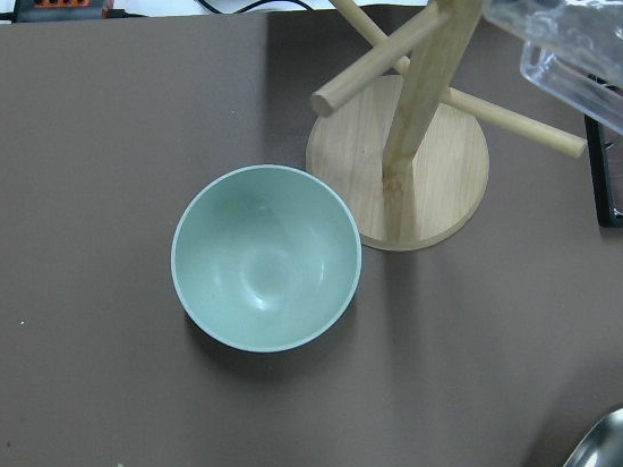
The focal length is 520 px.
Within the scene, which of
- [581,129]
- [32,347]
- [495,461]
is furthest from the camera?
[581,129]

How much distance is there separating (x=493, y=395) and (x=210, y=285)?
23.1 cm

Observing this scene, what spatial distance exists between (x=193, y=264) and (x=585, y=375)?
1.015 ft

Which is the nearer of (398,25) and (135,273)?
(135,273)

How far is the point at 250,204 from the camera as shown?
15.99 inches

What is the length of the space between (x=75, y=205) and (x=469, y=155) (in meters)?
0.329

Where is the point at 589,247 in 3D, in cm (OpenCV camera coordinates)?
(22.4, 1.1, 42.1)

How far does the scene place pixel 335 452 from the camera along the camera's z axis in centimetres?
39.1

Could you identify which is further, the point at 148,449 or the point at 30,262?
the point at 30,262

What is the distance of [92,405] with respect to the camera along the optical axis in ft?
1.321

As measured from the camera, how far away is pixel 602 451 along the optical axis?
36.9 centimetres

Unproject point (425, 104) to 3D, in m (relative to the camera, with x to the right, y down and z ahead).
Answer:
(0.066, -0.075, 0.306)

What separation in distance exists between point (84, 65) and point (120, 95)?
46mm

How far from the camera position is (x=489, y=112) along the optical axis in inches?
11.35

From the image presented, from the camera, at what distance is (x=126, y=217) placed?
0.436 meters

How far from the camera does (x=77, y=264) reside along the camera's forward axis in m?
0.428

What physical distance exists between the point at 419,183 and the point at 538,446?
0.219 meters

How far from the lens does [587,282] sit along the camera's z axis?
415mm

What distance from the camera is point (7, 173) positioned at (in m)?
0.447

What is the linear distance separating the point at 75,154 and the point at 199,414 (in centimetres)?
24.2

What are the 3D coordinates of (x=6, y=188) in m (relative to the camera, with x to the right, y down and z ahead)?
(-0.258, -0.038, 0.444)

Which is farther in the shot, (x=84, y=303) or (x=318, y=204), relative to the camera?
(x=84, y=303)

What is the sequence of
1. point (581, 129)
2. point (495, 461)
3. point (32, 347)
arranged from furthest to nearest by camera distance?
point (581, 129) → point (32, 347) → point (495, 461)
